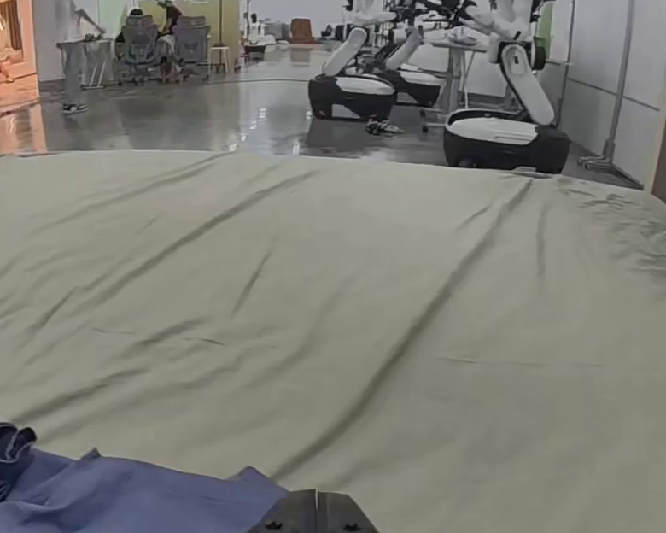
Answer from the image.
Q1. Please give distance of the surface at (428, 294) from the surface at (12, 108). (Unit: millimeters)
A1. 7025 mm

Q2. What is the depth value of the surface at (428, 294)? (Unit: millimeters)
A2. 589 mm

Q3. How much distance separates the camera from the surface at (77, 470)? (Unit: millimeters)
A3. 311 mm

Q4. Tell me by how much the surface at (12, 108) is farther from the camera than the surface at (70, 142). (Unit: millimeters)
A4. 1831 mm

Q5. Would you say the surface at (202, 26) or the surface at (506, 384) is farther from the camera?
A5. The surface at (202, 26)

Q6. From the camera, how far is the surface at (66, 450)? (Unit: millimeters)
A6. 331 mm

